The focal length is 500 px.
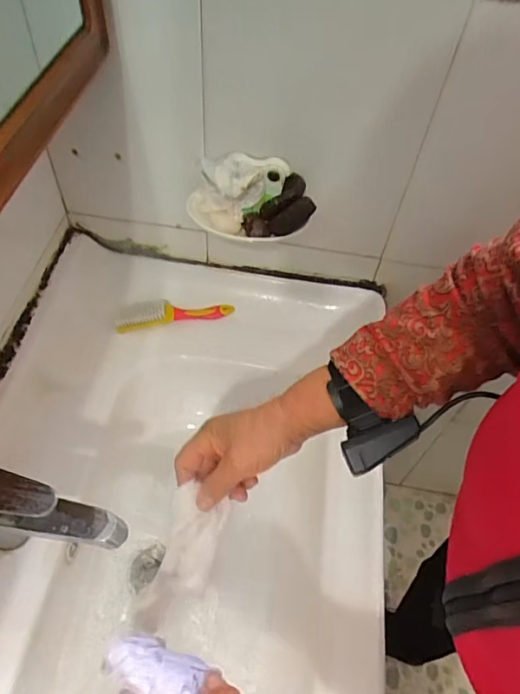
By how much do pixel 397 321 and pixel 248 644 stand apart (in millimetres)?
428

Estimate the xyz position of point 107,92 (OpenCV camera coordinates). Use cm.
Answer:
(-16.4, -27.5, 53.9)

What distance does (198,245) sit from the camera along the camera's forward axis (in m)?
0.73

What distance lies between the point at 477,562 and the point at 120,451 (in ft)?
1.68

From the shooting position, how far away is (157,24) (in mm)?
459

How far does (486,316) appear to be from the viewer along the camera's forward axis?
37.6 centimetres

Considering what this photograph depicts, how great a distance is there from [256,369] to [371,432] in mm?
309

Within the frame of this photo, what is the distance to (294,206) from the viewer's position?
551mm

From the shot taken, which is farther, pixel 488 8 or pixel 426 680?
pixel 426 680

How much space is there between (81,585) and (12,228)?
0.53 meters

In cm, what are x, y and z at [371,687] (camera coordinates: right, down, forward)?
(10.7, 32.6, 47.7)

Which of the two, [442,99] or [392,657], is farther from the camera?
[392,657]

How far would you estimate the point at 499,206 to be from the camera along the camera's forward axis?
615 millimetres

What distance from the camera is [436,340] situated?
39.1cm

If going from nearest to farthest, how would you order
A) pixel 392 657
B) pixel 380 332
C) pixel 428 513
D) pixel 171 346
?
pixel 380 332, pixel 171 346, pixel 392 657, pixel 428 513

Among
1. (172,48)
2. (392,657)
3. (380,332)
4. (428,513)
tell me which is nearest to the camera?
(380,332)

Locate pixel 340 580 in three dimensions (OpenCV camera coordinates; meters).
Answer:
(0.084, 0.245, 0.523)

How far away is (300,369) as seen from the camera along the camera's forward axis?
72.0 cm

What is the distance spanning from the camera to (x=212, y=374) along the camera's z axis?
2.347 feet

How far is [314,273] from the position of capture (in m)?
0.74

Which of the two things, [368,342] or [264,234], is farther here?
[264,234]

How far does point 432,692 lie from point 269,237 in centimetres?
100.6

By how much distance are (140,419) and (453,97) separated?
0.55 meters
